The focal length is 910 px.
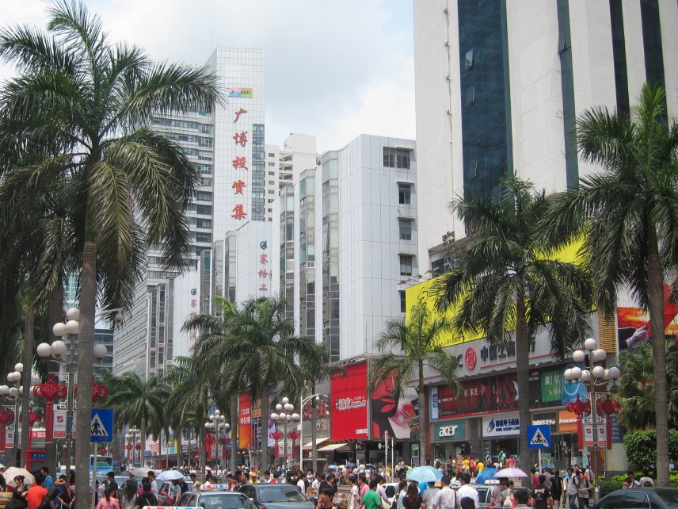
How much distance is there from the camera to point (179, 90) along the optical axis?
71.8 feet

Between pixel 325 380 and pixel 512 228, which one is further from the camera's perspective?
pixel 325 380

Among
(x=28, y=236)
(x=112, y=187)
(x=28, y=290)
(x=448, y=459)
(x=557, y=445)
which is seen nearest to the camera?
(x=112, y=187)

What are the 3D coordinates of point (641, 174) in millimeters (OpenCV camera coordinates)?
(8159, -2172, 24769)

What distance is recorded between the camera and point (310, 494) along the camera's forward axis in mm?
29819

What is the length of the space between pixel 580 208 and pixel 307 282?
55.0m

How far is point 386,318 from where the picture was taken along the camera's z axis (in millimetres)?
71659

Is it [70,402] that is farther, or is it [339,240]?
[339,240]

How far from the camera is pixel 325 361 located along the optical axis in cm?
5184

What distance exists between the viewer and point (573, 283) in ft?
103

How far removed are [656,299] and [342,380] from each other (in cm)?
4978

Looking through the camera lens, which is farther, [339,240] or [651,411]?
[339,240]

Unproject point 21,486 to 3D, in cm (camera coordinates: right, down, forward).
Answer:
(-710, 519, 2025)

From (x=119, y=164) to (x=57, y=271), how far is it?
4.45m

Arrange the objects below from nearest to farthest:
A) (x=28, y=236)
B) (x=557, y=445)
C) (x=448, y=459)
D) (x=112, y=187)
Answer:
(x=112, y=187) < (x=28, y=236) < (x=557, y=445) < (x=448, y=459)

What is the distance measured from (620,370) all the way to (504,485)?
16.9 metres

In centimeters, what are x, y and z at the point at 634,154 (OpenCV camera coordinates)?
(793, -267, 2465)

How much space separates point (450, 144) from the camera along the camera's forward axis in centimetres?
6364

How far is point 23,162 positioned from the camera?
70.2ft

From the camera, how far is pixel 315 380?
51612 mm

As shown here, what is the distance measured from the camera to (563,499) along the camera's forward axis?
35601 mm

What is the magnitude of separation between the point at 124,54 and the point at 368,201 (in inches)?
2000

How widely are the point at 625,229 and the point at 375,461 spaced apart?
156 ft
